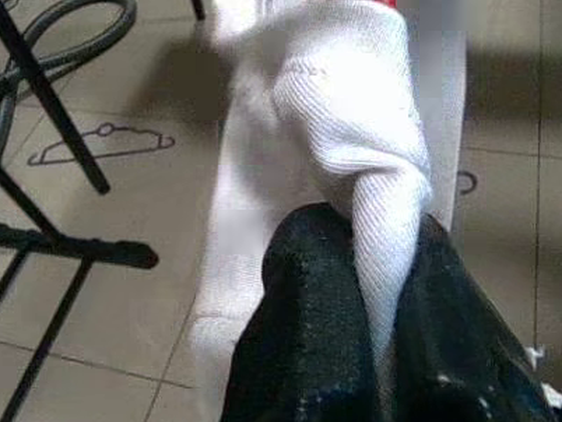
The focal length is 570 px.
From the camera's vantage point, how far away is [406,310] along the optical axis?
6.3cm

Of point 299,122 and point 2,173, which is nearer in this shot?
point 299,122

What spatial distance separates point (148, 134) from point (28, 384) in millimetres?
536

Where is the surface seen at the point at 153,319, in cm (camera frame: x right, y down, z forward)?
(-21.4, 18.2, 96.9)

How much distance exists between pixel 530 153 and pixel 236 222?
1031 millimetres

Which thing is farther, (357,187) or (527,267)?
(527,267)

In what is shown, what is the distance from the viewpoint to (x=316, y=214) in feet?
0.257

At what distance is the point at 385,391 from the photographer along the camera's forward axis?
0.064 metres

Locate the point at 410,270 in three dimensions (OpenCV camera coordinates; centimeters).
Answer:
(1.5, 0.7, 6.7)

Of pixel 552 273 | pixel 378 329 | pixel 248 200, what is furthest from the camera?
pixel 552 273

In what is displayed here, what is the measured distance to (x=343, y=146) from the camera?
0.071 m

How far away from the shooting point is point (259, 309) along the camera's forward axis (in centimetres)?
7.2

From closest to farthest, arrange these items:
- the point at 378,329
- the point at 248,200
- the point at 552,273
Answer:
1. the point at 378,329
2. the point at 248,200
3. the point at 552,273

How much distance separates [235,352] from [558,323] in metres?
0.900

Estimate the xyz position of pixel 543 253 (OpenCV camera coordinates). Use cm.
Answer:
(43.2, 7.1, 90.9)

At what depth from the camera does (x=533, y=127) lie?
105.2 centimetres

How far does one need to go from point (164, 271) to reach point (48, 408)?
10.91 inches

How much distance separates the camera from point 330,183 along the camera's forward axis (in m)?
0.075

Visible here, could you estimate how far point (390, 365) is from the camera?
0.209 ft

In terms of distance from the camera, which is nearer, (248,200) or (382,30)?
(382,30)

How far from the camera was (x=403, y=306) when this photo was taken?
0.064 metres

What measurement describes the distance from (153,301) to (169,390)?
0.157 metres
